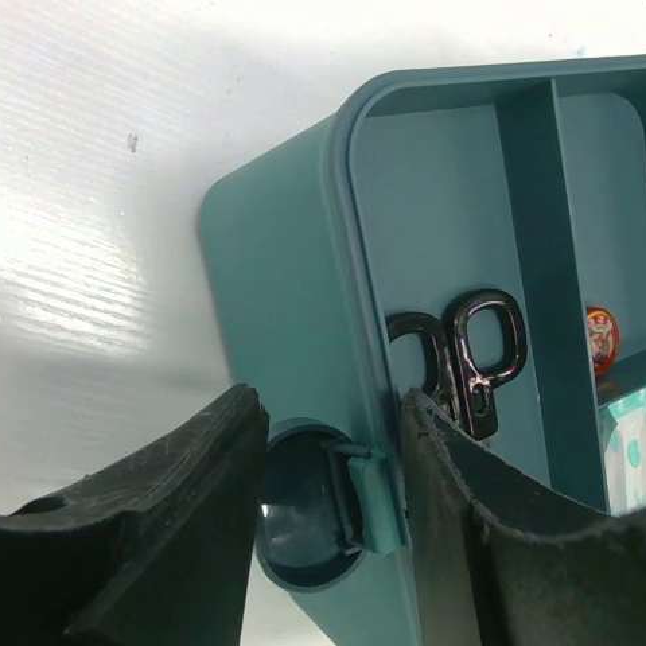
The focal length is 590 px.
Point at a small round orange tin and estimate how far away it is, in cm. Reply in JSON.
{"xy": [607, 326], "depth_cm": 23.8}
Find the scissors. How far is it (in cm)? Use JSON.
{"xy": [460, 384], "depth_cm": 19.1}
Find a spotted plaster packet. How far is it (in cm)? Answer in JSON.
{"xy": [643, 417], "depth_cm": 23.3}
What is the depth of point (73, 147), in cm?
22.6
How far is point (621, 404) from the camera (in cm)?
23.0
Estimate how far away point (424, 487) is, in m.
0.09
